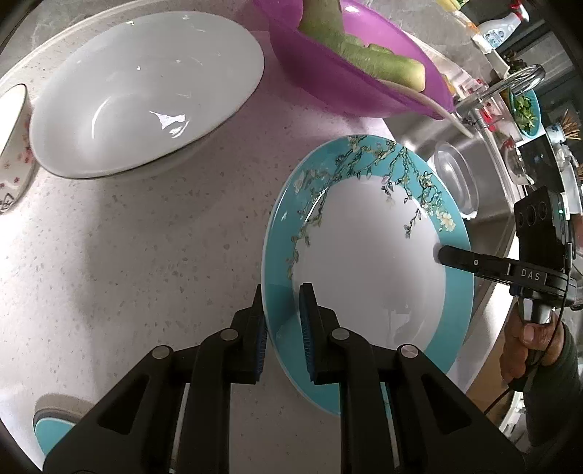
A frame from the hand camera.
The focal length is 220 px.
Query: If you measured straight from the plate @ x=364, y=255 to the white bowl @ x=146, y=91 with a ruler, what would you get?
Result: 21.3 centimetres
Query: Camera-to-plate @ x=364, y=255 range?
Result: 14.8 centimetres
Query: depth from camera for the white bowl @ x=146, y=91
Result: 12.9 centimetres
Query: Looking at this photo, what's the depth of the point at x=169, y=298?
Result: 12.0 centimetres
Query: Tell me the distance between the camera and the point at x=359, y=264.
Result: 14.5 centimetres
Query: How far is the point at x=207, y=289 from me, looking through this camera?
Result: 12.8 centimetres
